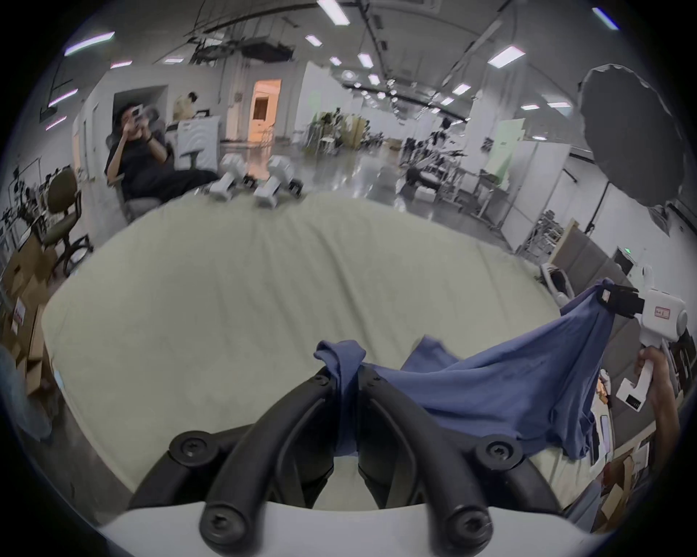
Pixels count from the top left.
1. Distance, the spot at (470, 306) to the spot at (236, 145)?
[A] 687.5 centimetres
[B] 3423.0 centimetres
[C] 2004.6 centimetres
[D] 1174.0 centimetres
[A] 687.5 centimetres
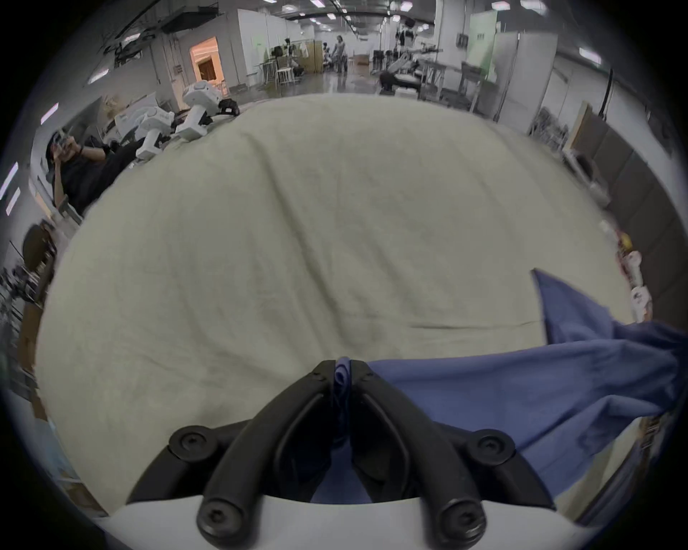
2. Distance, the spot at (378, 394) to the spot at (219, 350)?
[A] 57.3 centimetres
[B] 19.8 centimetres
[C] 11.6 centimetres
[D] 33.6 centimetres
[C] 11.6 centimetres
